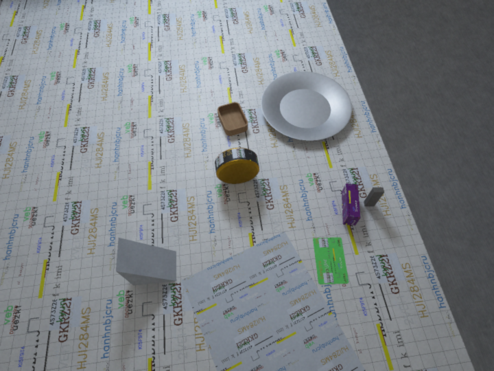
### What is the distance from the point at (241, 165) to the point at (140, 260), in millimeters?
243

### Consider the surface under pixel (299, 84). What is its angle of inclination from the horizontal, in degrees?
20

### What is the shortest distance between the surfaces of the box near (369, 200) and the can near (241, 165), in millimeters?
213

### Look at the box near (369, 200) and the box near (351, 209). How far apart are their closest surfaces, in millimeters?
19

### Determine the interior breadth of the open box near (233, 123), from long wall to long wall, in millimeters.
48

